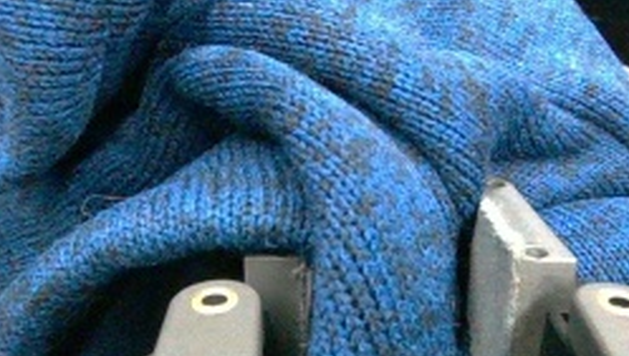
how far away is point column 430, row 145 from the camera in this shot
8.9 cm.
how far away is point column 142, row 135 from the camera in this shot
9.5 cm.
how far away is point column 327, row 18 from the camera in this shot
8.8 cm.
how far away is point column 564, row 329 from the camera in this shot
7.2 cm.
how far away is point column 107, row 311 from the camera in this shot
9.0 cm.
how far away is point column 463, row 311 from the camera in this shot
9.2 cm.
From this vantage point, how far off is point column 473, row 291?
8.9 cm.
